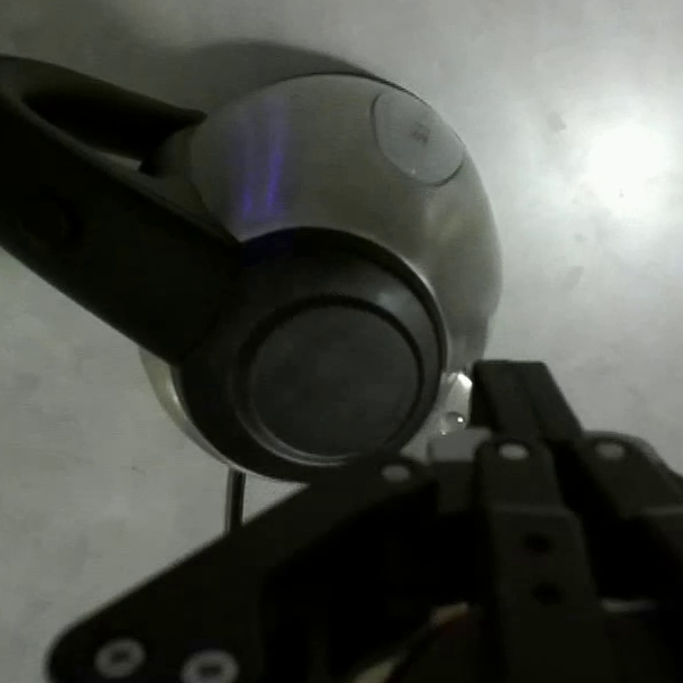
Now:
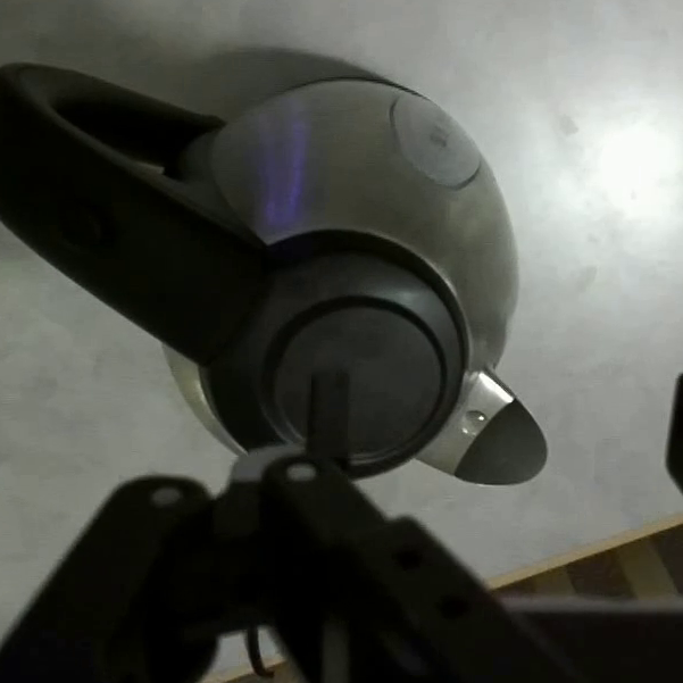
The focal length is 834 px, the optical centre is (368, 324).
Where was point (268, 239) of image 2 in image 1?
[241, 236]
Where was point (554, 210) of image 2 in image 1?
[541, 208]
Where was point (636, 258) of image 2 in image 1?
[624, 257]
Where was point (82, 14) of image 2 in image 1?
[63, 5]
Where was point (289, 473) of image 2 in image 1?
on the gripper
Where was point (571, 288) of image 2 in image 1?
[558, 287]
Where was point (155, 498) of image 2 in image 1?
on the gripper
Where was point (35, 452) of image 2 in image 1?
[16, 449]
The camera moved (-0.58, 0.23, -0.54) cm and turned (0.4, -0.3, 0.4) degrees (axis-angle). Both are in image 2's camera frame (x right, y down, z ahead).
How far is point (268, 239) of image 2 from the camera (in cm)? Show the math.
Same point in image 1: (241, 236)
Lens distortion: small
Corrected for the turn = (241, 236) rotated by (-0.4, 0.3, -0.4) degrees = (245, 243)
Disparity in x = 245 − 268 = -23 px
Pixels from centre = 245 − 368 = -123 px
Depth = (focal length × move right − pixels from centre × move ahead) / disparity = (834 × (-0.58) − (-123) × (-0.54)) / (-23) = (-483.72 − 66.42) / (-23) = -550.14 / (-23) = 23.9 cm
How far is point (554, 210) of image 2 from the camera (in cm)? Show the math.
Same point in image 1: (541, 208)
Lens distortion: small
Corrected for the turn = (541, 208) rotated by (-0.4, 0.3, -0.4) degrees = (545, 213)
Disparity in x = 545 − 554 = -9 px, too small to triangulate
Depth by eye ≈ 46.3 cm
